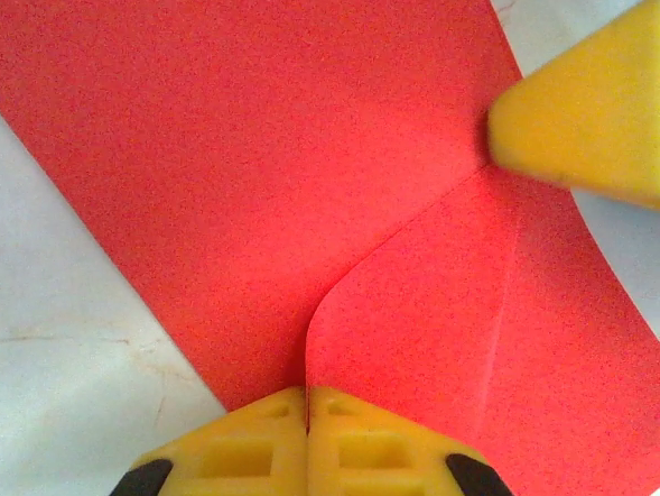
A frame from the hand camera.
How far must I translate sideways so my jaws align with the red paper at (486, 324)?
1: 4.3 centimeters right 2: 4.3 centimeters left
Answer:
1: 4.3 centimeters right
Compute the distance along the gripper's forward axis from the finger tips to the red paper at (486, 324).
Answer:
1.8 centimeters
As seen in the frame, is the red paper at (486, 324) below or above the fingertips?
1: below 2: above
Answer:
2: above
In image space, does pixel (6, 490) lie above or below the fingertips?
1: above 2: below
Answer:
2: below
